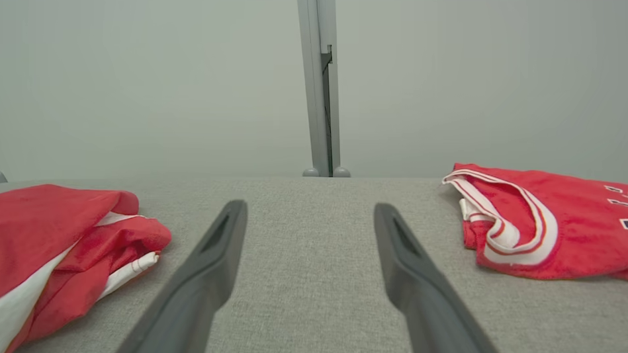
Seen from the camera, point (146, 275) lies at a depth of 26.8 centimeters.
Between point (215, 199) and point (393, 103), the one that lies farther from the camera is point (393, 103).
Between point (87, 82) and point (215, 18), the lens is nearest to point (215, 18).
Between point (175, 57) and point (100, 156), the one lying at greater depth is point (100, 156).
